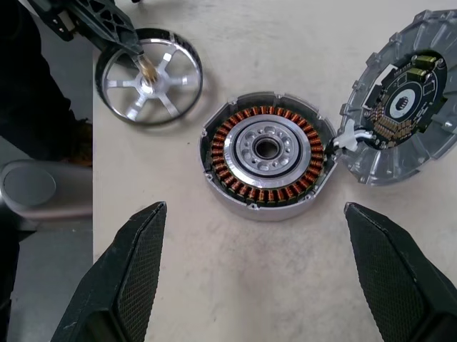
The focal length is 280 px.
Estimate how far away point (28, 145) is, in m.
0.90
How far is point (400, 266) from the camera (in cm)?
7.1
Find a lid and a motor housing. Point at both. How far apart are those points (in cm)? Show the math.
Lid: pixel (400, 107), depth ≈ 14.5 cm
Motor housing: pixel (268, 152), depth ≈ 19.1 cm
Offset across the image ≈ 6.5 cm
Depth offset = 19.1 − 14.5 = 4.6 cm
Total distance = √(offset across the image² + depth offset²) = √(6.5² + 4.6²) = 8.0 cm
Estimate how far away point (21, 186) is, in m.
0.34
